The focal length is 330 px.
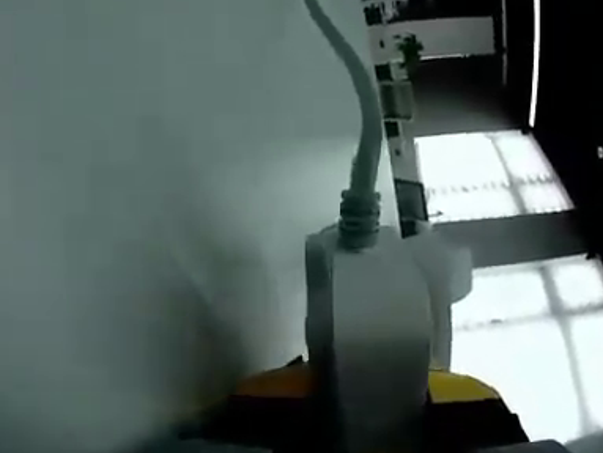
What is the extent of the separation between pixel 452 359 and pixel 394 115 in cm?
232.8

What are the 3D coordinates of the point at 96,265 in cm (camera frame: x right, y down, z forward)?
(-4.6, 0.9, 6.4)

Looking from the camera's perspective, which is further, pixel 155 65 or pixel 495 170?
pixel 495 170

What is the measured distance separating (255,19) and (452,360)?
280.4 centimetres

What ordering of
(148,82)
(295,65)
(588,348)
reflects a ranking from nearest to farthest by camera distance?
(148,82) < (295,65) < (588,348)

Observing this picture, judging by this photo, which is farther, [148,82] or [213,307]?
[213,307]

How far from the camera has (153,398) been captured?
0.072m

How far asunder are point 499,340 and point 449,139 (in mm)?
3004

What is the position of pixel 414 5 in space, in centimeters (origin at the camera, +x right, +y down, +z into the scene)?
(177.1, -380.6, 448.7)

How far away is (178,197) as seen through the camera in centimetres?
9.1

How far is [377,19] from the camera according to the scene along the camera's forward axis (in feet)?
8.173

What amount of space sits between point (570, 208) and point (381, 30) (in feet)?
9.151

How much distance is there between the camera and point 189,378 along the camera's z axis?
87 millimetres

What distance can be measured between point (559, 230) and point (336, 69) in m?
3.483

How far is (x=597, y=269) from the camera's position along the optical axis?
7.282ft

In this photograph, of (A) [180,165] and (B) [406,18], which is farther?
(B) [406,18]

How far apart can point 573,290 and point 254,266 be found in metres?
3.302

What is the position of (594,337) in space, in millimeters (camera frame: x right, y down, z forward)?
(2435, 1014, 1874)

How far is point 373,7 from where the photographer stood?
2.427m

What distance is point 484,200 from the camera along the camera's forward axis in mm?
3322

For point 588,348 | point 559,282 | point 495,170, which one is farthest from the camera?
point 495,170

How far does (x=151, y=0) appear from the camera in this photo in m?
0.073

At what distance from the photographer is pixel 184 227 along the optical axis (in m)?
0.093
